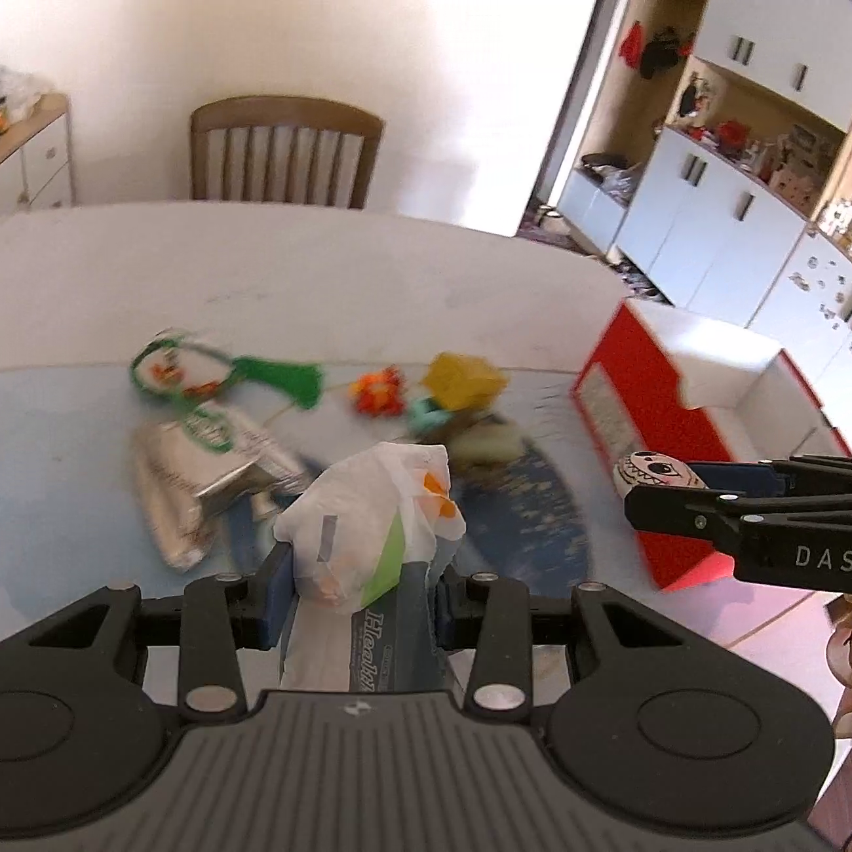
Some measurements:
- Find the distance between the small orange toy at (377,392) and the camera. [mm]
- Close to 351 mm.
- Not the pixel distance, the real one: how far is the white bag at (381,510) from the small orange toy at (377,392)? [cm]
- 22.7 cm or so.
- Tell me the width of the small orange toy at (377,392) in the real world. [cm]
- It's about 3.7 cm across.
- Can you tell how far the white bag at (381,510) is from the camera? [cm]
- 13.0 cm or so.
